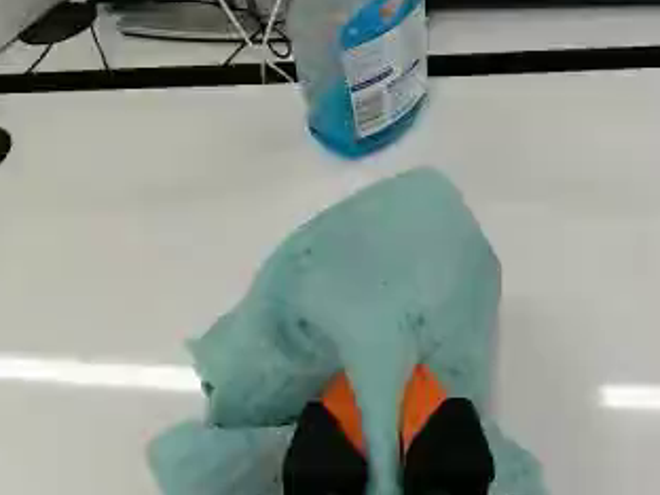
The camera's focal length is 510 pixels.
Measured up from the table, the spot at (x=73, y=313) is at 0.0 cm.
